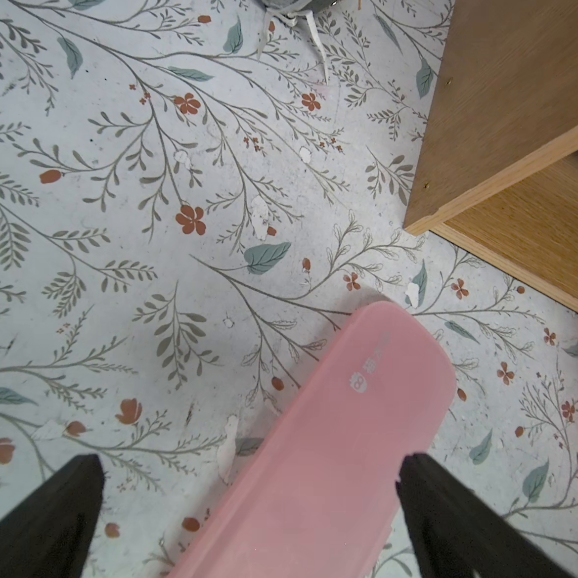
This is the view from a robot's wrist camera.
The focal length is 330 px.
For the gripper to line up with the frosted pink pencil case at [300, 520], what vertical move in the gripper's own frame is needed? Answer in m. Answer in JSON. Positive means up.
Answer:
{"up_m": -0.093}
sideways move needed to align with the frosted pink pencil case at [300, 520]? Answer in m. Answer in JSON. Count right as positive.
Answer:
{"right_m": 0.021}
Still short of the frosted pink pencil case at [300, 520] after the jaws advance 0.07 m straight ahead? Answer in JSON.
Answer:
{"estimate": false}
